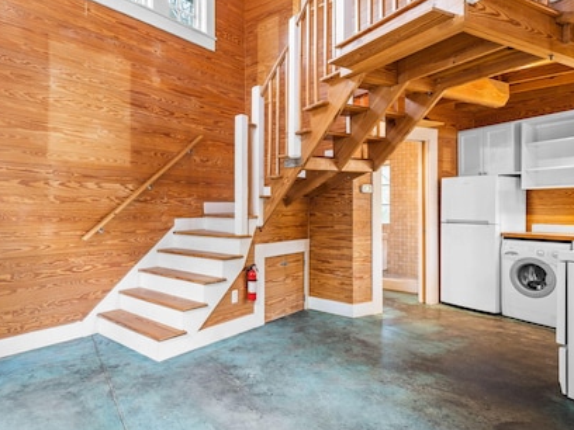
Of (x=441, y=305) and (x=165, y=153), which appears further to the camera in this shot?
(x=441, y=305)

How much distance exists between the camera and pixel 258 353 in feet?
10.5

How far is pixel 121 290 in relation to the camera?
354 cm

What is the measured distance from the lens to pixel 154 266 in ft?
12.6

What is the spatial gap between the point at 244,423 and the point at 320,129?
2127 mm

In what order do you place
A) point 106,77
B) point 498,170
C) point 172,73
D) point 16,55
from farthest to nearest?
point 498,170, point 172,73, point 106,77, point 16,55

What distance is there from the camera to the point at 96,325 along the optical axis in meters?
3.37

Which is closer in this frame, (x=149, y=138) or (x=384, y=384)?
(x=384, y=384)

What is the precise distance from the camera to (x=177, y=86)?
406 cm

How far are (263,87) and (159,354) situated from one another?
242 centimetres

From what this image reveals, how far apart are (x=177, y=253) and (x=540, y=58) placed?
3139 mm

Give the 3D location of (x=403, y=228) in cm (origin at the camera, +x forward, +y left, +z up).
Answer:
(679, -184, -21)

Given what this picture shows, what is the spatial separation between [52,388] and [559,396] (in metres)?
3.27

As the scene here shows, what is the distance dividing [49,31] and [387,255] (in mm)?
5808

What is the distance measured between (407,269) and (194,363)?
4.60 metres

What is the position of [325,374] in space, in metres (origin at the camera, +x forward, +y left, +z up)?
(2.90, -0.25, -1.15)

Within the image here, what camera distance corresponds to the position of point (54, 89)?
3011 mm

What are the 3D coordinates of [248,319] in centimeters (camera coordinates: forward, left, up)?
(377, 41, -102)

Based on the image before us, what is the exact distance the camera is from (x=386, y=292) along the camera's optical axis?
577 centimetres

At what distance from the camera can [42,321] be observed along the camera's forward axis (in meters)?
3.01

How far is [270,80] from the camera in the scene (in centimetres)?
345

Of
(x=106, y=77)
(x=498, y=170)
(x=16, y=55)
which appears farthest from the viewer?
(x=498, y=170)
